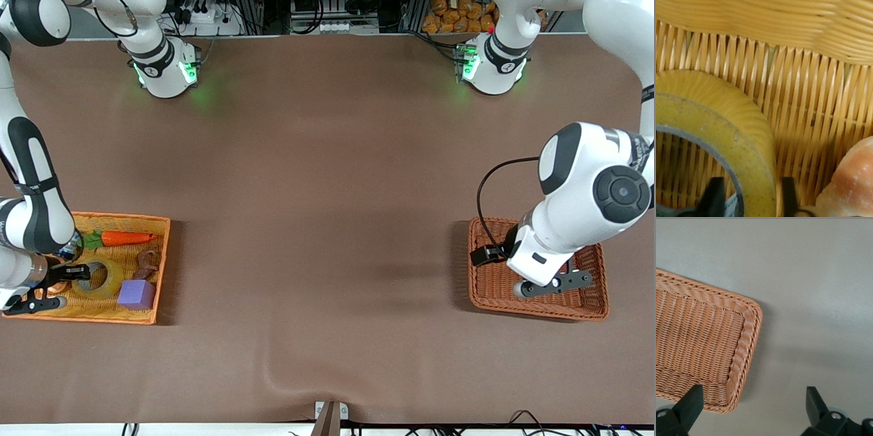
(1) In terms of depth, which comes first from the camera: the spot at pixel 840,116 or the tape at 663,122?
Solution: the tape at 663,122
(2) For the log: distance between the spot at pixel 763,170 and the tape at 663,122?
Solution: 4.8 centimeters
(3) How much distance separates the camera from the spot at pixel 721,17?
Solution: 13.1 centimeters
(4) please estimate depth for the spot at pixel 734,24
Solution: 13.8 centimeters
